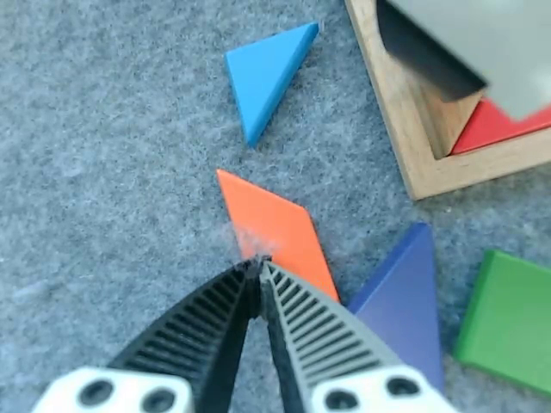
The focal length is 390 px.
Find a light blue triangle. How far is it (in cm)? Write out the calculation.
Position in the image: (264, 72)
Edge pixels: (226, 52), (287, 86)
Size in the image = sqrt((287 - 226)^2 + (86 - 52)^2) = 70 px
Real size ≈ 2.5 cm
Depth = focal length * real size / size in the image = 390 * 2.5 / 70 = 13.9 cm
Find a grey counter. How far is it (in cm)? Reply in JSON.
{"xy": [102, 173], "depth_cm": 14.9}
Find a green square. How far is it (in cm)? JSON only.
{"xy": [509, 322], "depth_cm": 11.3}
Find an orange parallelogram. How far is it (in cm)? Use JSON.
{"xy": [277, 231], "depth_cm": 12.7}
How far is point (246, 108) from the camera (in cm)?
13.4
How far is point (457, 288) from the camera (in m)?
0.13
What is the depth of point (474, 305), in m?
0.12
